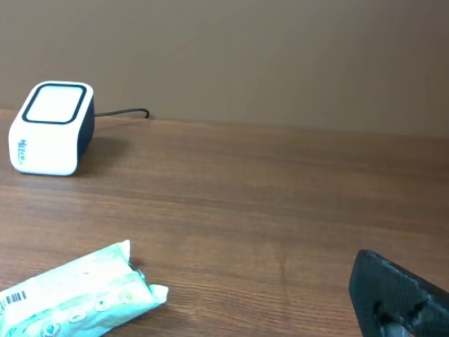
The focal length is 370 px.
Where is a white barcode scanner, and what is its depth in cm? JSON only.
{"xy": [53, 126], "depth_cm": 45.4}
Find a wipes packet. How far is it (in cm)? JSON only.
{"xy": [93, 293], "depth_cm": 26.6}
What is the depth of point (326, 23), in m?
0.55
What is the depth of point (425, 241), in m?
0.37
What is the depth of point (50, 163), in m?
0.46
